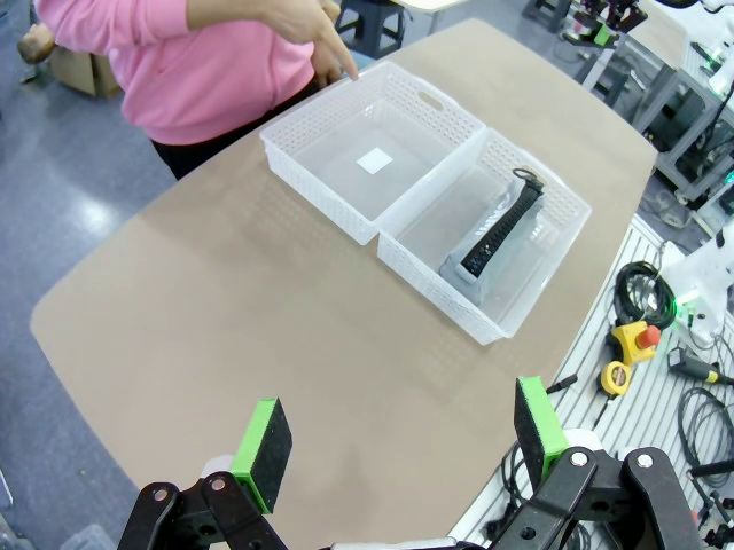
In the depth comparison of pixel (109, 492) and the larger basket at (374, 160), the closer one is the larger basket at (374, 160).
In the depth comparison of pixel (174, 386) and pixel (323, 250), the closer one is pixel (174, 386).
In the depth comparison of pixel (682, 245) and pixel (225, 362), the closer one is pixel (225, 362).
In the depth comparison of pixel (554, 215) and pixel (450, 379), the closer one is pixel (450, 379).
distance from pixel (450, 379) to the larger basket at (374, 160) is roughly 35.8 centimeters
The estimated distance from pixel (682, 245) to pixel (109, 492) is 296.7 centimeters.
